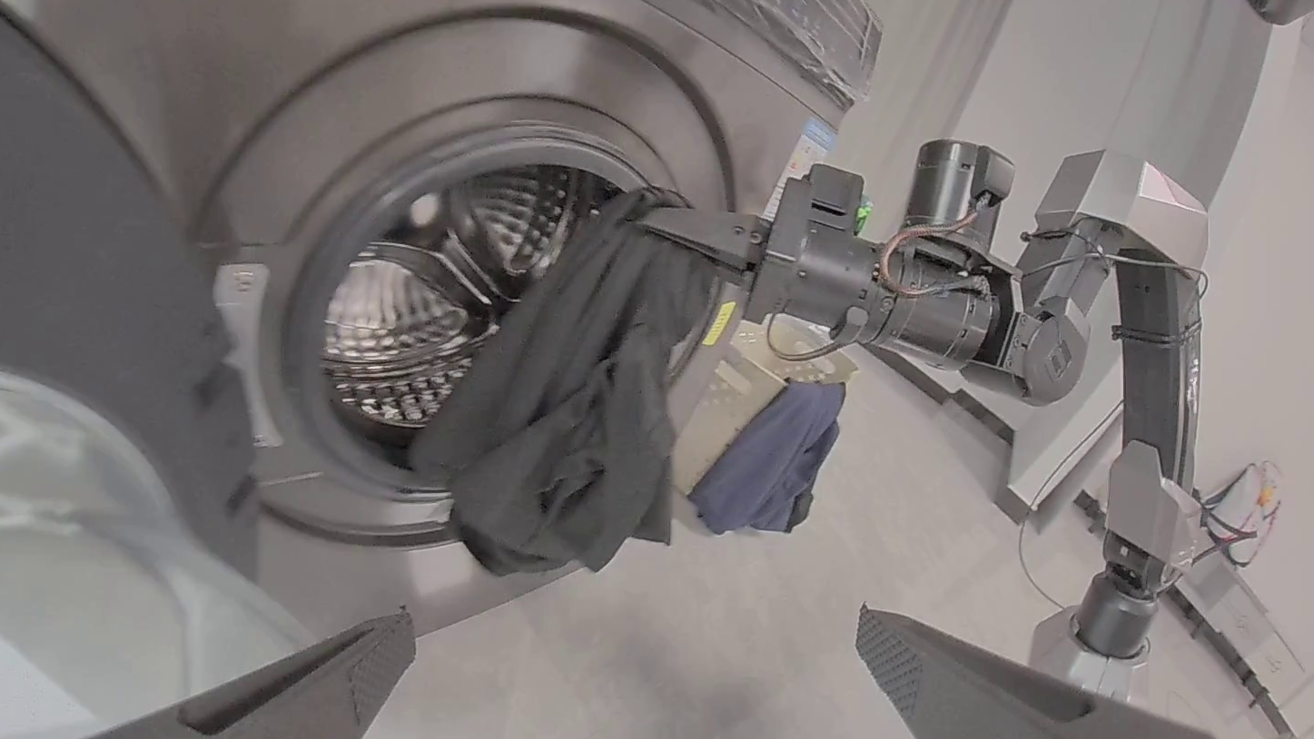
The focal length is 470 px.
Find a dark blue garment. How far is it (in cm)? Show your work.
Position in the image: (763, 482)
Edges: (723, 532), (844, 392)
Size in pixels = sqrt((844 - 723)**2 + (532 - 392)**2) = 185 px
Actual size ~ 35.1 cm
Depth = focal length * actual size / size in pixels = 470 * 35.1 / 185 = 89.2 cm
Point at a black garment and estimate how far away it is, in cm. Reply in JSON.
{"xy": [550, 448], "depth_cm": 29.4}
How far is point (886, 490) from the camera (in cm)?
131.5
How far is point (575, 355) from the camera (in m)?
0.287
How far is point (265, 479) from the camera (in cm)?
28.0
